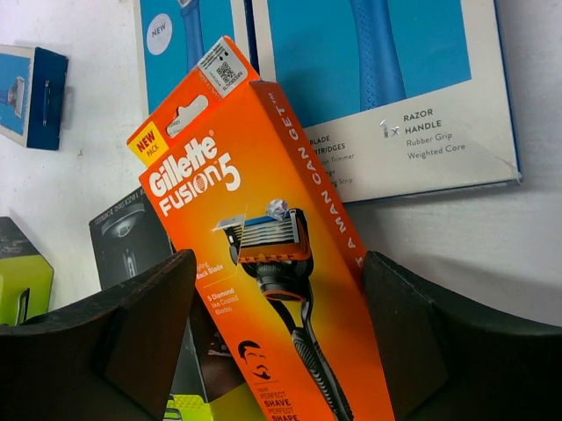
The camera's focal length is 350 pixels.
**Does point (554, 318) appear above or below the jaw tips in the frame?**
below

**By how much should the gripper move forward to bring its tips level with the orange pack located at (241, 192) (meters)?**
0.029

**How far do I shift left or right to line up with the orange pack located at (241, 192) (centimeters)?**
left by 1.5

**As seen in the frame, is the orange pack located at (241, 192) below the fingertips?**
no

